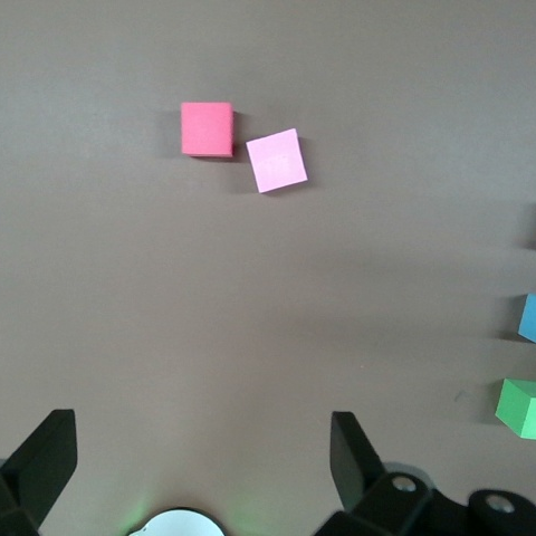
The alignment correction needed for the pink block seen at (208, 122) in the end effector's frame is 0.7 in to the left and 8.3 in up.
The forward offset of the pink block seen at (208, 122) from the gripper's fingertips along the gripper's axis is 14.7 in.
